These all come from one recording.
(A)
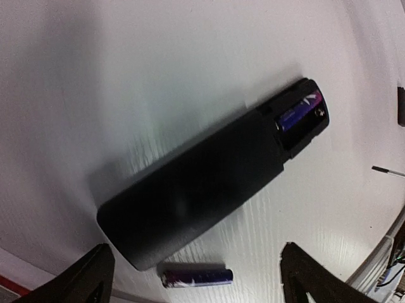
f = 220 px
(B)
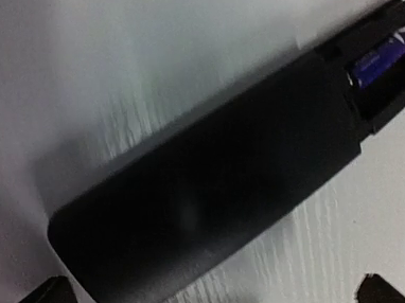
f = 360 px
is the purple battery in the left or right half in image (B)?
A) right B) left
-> A
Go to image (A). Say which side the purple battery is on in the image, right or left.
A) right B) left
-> A
